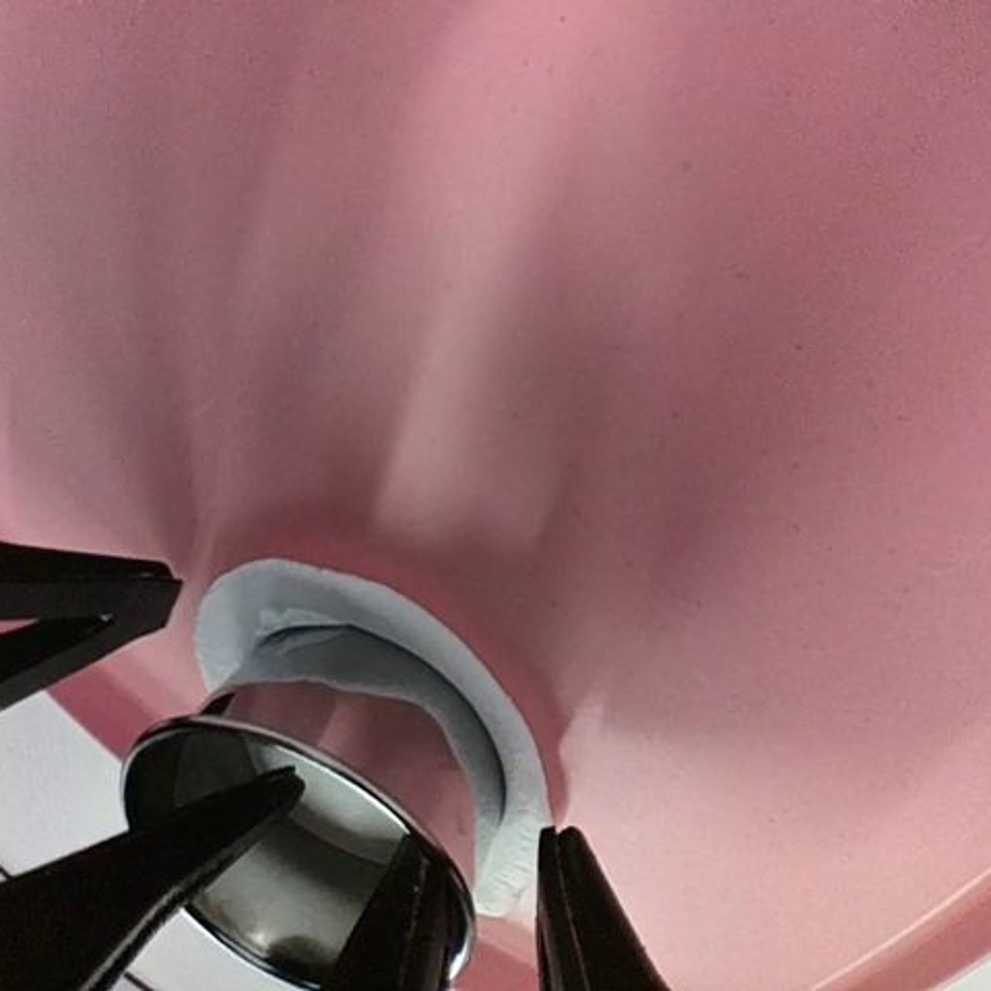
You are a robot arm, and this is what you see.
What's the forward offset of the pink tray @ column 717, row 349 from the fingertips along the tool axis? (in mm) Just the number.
24

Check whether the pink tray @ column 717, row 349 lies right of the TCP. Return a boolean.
True

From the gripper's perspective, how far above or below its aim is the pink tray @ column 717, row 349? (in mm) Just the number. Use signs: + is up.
66

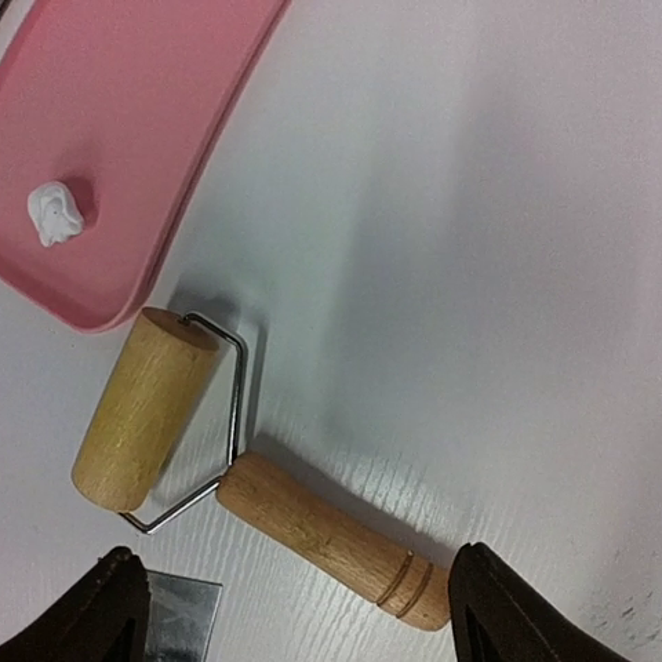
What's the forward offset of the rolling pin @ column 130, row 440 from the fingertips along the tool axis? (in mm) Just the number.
95

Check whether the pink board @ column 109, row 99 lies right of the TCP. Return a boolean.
False

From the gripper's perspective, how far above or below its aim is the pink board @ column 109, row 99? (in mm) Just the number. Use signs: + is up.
103

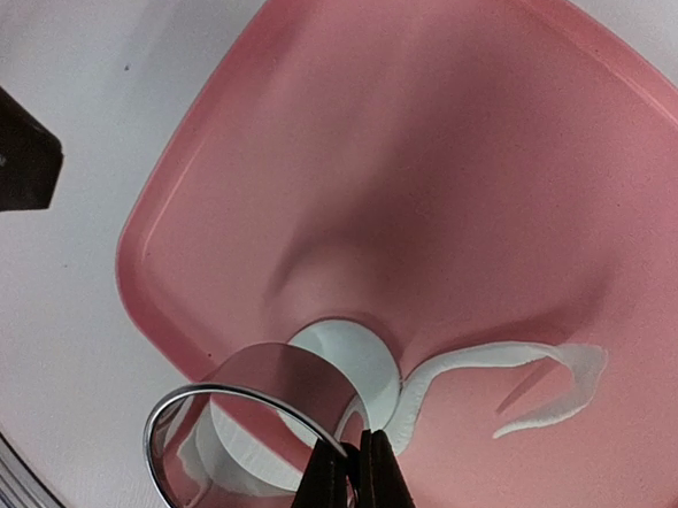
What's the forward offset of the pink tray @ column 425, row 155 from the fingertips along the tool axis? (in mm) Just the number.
85

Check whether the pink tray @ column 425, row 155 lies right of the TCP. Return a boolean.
True

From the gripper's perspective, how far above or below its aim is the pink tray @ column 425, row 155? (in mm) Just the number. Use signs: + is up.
53

